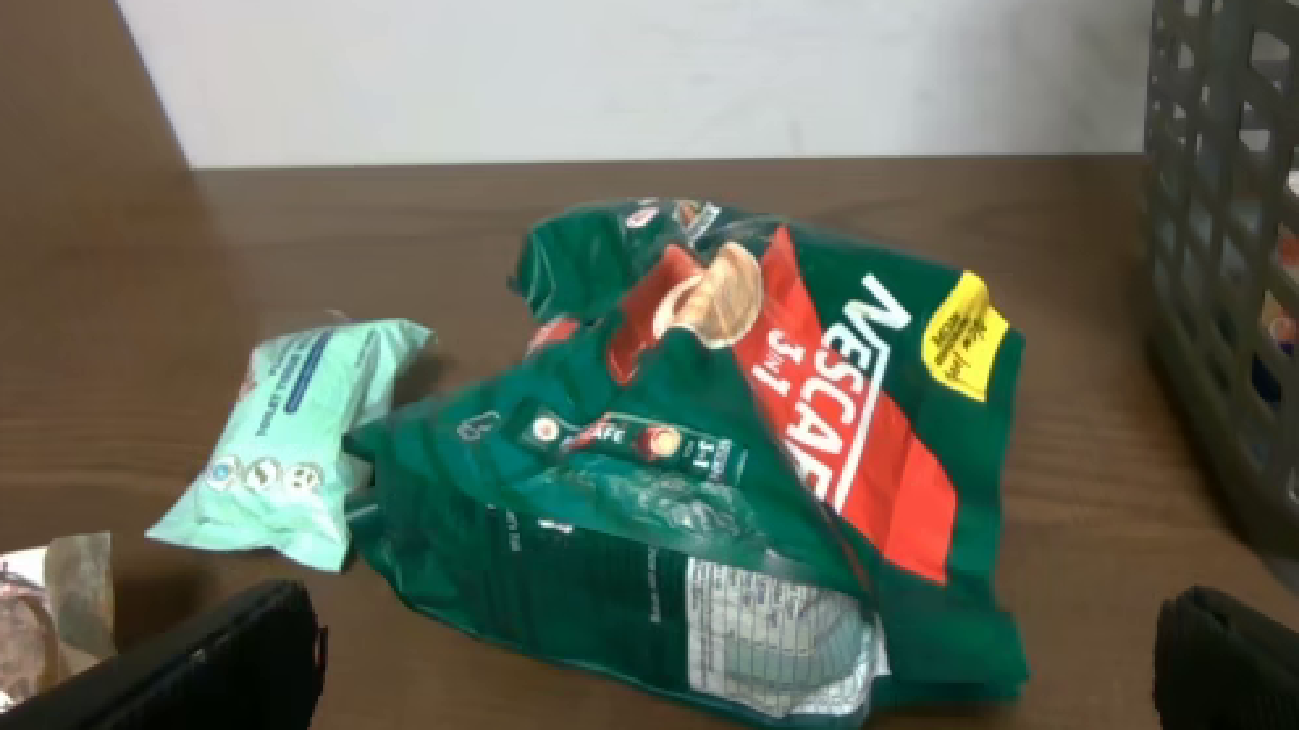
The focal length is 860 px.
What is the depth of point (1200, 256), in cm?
31.2
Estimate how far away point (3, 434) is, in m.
0.415
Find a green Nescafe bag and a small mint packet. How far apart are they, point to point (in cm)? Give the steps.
Green Nescafe bag: at (688, 510), depth ≈ 23.3 cm
Small mint packet: at (274, 484), depth ≈ 32.7 cm
Difference across the image ≈ 16.6 cm
Depth difference = 32.7 - 23.3 = 9.4 cm
Total distance = √(difference across the image² + depth difference²) = √(16.6² + 9.4²) = 19.1 cm
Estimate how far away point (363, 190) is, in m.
0.628
